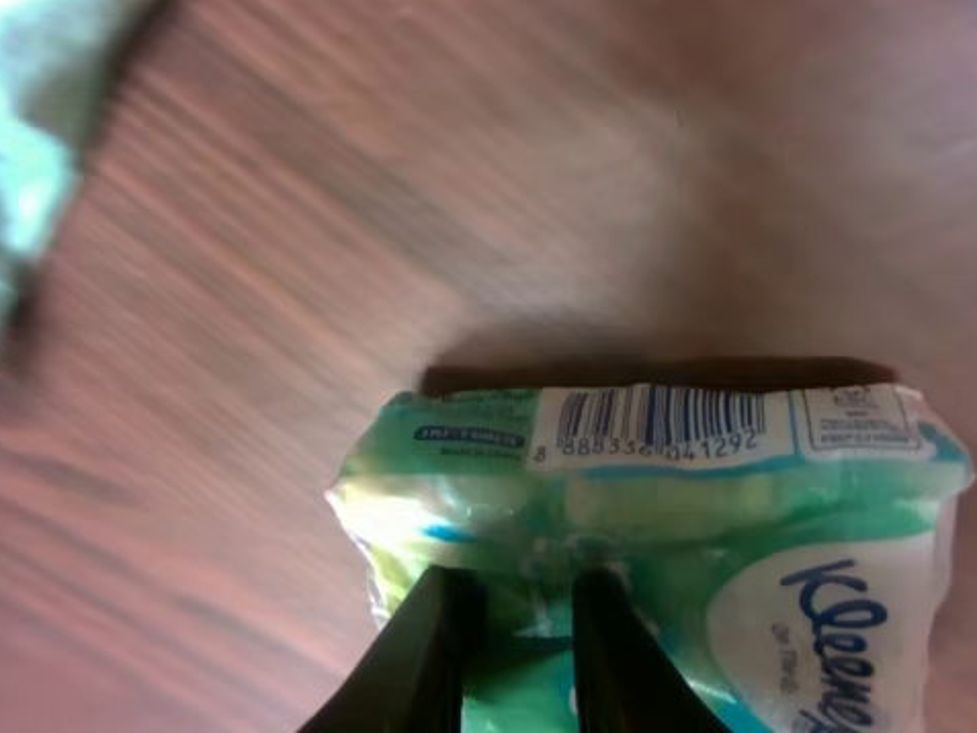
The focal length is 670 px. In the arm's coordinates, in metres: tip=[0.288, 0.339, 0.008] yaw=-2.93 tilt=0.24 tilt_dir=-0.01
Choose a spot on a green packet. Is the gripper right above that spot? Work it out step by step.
Green packet: at (758, 504)
Going straight down, the gripper lands at: (535, 605)
Offset right in the picture: about 0.028 m
Offset up in the picture: about 0.024 m
Picture right, in the arm's axes = (cos(yaw), sin(yaw)) = (cos(-2.93), sin(-2.93)) = (-0.978, -0.210)
Picture up, in the arm's axes = (-sin(yaw), cos(yaw)) = (0.210, -0.978)
Move = offset right * picture right + offset up * picture up = 0.028 * (-0.978, -0.210) + 0.024 * (0.210, -0.978) = (-0.022, -0.029) m
New position = tip + move = (0.288, 0.339) + (-0.022, -0.029) = (0.266, 0.310) m
Length of the move = sqrt((-0.022)^2 + (-0.029)^2) = 0.036 m
Lined up (within 0.02 m)? 0.036 >= 0.02, so no
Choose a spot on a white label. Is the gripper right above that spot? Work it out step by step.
White label: at (646, 424)
Going straight down, the gripper lands at: (535, 605)
Offset right in the picture: about 0.013 m
Offset up in the picture: about 0.029 m
Picture right, in the arm's axes = (cos(yaw), sin(yaw)) = (cos(-2.93), sin(-2.93)) = (-0.978, -0.210)
Picture up, in the arm's axes = (-sin(yaw), cos(yaw)) = (0.210, -0.978)
Move = offset right * picture right + offset up * picture up = 0.013 * (-0.978, -0.210) + 0.029 * (0.210, -0.978) = (-0.007, -0.031) m
New position = tip + move = (0.288, 0.339) + (-0.007, -0.031) = (0.281, 0.308) m
Length of the move = sqrt((-0.007)^2 + (-0.031)^2) = 0.032 m
Lined up (within 0.02 m)? 0.032 >= 0.02, so no
